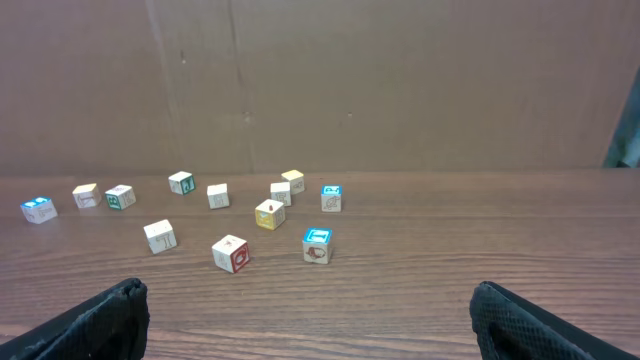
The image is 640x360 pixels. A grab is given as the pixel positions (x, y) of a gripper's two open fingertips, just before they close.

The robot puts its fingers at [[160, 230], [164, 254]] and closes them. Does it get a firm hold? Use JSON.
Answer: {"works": true}

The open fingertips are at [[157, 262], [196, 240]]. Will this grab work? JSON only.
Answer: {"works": false, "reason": "misses"}

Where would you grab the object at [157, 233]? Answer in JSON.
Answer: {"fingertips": [[141, 253], [179, 231]]}

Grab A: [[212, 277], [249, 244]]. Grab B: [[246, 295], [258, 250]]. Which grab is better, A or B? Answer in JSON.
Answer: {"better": "A", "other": "slips"}

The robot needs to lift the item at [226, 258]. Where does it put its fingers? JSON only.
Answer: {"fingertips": [[211, 280], [258, 245]]}

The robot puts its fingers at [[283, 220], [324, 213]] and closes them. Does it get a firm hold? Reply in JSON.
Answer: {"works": false, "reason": "finger_hits_object"}

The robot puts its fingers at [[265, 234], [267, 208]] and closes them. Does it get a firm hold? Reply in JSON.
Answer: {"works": true}

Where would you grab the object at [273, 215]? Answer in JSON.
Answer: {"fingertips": [[250, 222], [291, 216]]}

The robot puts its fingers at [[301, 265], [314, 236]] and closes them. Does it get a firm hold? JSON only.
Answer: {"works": true}

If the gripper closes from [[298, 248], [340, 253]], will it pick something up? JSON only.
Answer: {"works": true}

